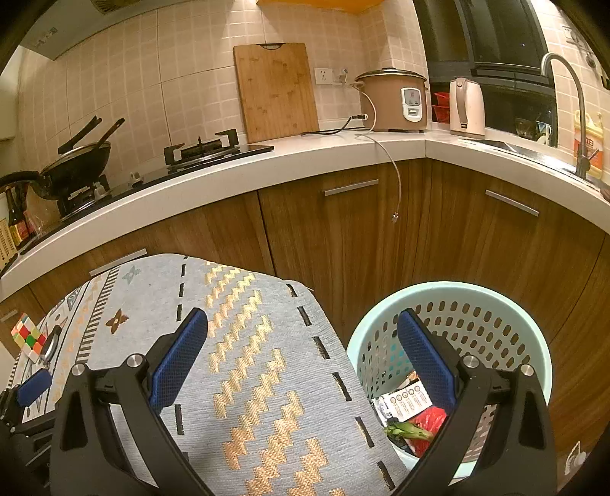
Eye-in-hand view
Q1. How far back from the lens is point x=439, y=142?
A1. 0.461m

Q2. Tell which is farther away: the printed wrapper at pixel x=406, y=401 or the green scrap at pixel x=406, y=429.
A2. the printed wrapper

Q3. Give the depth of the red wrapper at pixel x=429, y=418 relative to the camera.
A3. 0.240m

